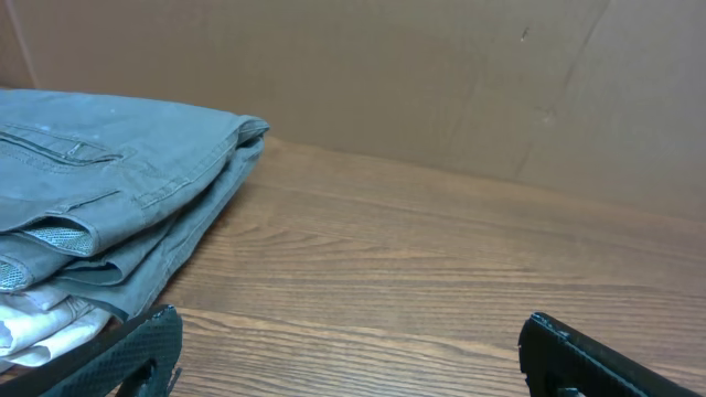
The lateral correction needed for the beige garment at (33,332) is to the left.
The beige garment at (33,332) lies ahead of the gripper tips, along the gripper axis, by 8.9 cm.
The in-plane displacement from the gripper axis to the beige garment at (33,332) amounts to 19.7 cm left and 9.7 cm down.
